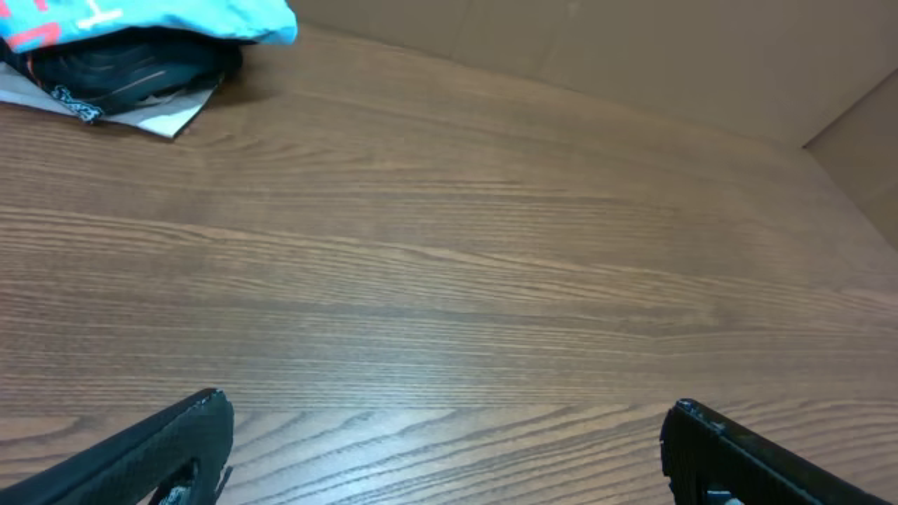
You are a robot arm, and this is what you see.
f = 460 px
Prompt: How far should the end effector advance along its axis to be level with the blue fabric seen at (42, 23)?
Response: 307mm

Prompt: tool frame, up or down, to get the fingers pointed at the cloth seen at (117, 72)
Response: up

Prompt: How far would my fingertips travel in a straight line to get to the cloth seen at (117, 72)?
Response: 437mm

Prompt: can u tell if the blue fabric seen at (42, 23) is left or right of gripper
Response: left

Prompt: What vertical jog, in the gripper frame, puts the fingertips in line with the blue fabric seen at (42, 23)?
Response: 78mm up

